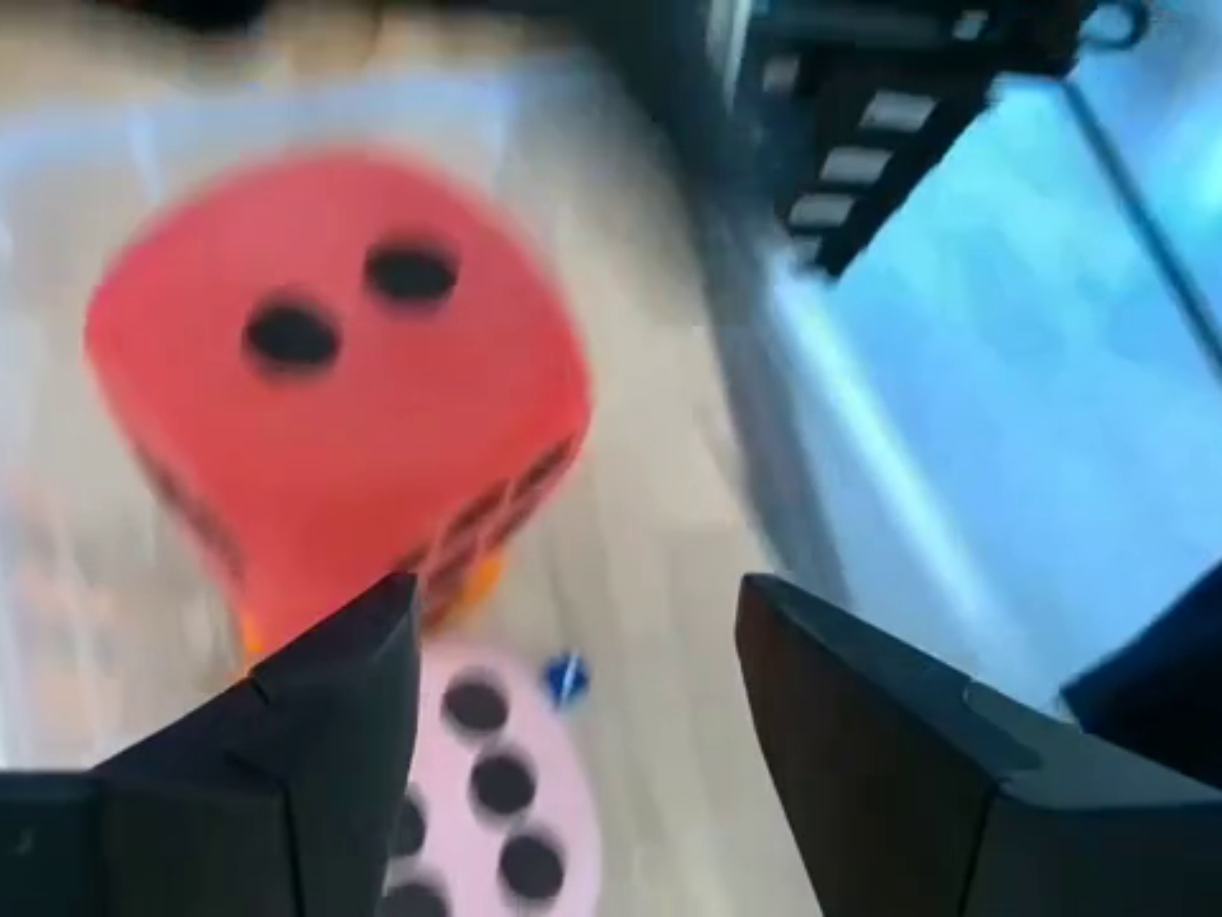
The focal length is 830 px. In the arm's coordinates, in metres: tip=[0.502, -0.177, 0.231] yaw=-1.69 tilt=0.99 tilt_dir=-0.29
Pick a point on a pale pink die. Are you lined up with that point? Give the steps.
Pale pink die: at (497, 844)
Where the gripper would land if lowered straight down: (431, 797)
Gap right in the image ~ 0.017 m
Gap up in the image ~ -0.008 m
Image right, in the arm's axes = (cos(yaw), sin(yaw)) = (cos(-1.69), sin(-1.69)) = (-0.119, -0.993)
Image up, in the arm's axes = (-sin(yaw), cos(yaw)) = (0.993, -0.119)
Move = gap right * image right + gap up * image up = 0.017 * (-0.119, -0.993) + (-0.008) * (0.993, -0.119) = (-0.010, -0.016) m
New position = tip + move = (0.502, -0.177) + (-0.010, -0.016) = (0.492, -0.193) m
Distance to move = sqrt((-0.010)**2 + (-0.016)**2) = 0.019 m
Lined up (within 0.02 m)? 0.019 < 0.02, so yes
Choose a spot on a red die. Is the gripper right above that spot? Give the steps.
Red die: at (332, 347)
Where the gripper would land if lowered straight down: (431, 797)
Gap right in the image ~ -0.036 m
Gap up in the image ~ 0.056 m
Image right, in the arm's axes = (cos(yaw), sin(yaw)) = (cos(-1.69), sin(-1.69)) = (-0.119, -0.993)
Image up, in the arm's axes = (-sin(yaw), cos(yaw)) = (0.993, -0.119)
Move = gap right * image right + gap up * image up = -0.036 * (-0.119, -0.993) + 0.056 * (0.993, -0.119) = (0.060, 0.029) m
New position = tip + move = (0.502, -0.177) + (0.060, 0.029) = (0.562, -0.148) m
Distance to move = sqrt(0.060**2 + 0.029**2) = 0.067 m
Lined up (within 0.02 m)? 0.067 >= 0.02, so no
